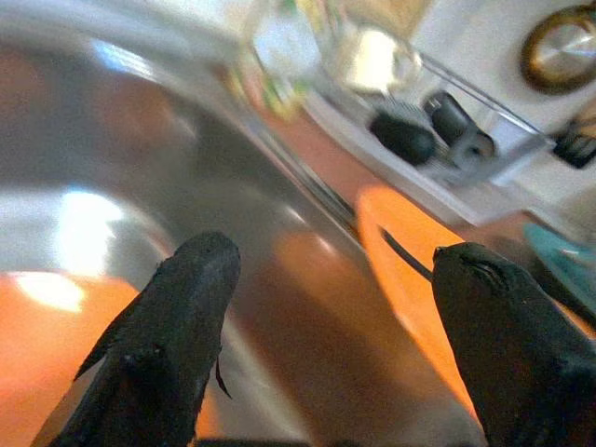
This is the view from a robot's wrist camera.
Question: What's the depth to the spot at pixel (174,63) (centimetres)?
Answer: 34.5 centimetres

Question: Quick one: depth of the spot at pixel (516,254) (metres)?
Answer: 0.382 metres

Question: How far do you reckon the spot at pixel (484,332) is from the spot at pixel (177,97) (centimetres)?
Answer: 30.1 centimetres

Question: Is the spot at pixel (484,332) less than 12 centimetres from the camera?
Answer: yes

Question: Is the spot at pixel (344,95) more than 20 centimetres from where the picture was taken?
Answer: yes

